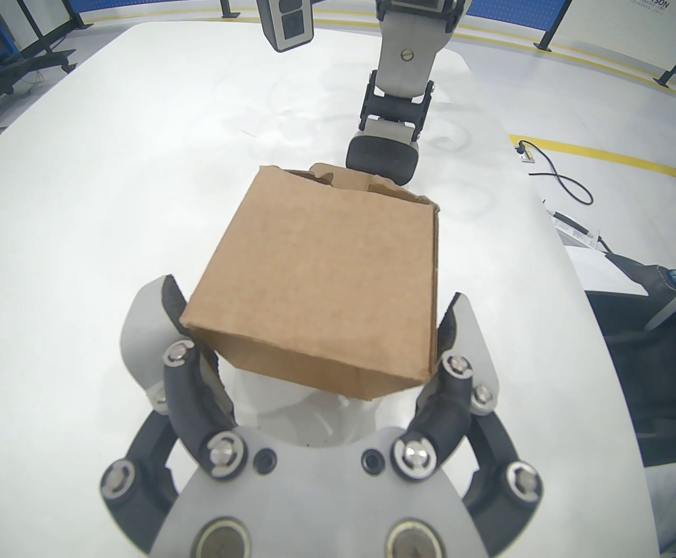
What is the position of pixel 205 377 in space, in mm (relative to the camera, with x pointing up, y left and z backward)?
(-30, 37, -79)

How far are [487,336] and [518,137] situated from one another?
1.743 m

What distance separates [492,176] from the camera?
0.254 m

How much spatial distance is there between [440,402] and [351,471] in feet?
0.108

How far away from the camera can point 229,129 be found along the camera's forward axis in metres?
0.258

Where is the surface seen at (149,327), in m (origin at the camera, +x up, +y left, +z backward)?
(-0.014, 0.057, -0.082)

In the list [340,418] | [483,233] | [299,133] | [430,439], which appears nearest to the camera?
[430,439]

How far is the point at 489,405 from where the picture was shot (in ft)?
0.247

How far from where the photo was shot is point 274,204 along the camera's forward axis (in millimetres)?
105

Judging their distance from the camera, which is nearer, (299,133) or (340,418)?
(340,418)

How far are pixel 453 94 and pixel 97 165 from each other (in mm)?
436

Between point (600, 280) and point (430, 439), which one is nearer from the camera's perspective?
point (430, 439)

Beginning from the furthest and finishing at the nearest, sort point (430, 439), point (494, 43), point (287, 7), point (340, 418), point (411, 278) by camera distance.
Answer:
point (494, 43) > point (287, 7) > point (340, 418) > point (411, 278) > point (430, 439)

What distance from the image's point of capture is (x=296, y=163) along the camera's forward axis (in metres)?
0.239

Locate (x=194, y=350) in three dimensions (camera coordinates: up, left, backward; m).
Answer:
(-0.021, 0.041, -0.080)

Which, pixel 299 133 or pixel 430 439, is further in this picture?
pixel 299 133

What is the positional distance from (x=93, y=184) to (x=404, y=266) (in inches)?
10.77

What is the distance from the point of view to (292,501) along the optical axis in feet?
0.166

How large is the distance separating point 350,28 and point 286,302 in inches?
116.48

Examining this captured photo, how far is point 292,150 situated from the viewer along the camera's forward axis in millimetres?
248

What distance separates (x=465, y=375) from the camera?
7.8 centimetres

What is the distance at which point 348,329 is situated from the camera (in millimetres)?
80

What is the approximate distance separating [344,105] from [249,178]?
16.5cm
